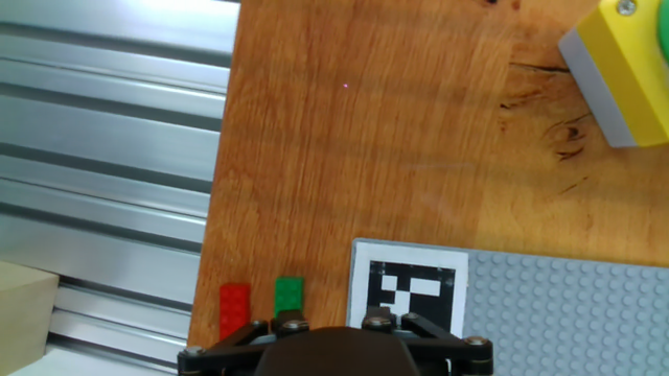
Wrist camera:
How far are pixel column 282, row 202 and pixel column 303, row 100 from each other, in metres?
approx 0.063 metres

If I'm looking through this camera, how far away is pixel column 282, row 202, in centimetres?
It's about 29.1 centimetres away.

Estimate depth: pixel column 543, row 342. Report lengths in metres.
Depth: 0.271 metres.

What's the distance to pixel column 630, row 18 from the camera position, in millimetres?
About 199 millimetres.

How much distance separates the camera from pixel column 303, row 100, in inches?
Its depth is about 11.3 inches.

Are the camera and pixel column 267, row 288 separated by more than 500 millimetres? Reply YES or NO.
NO

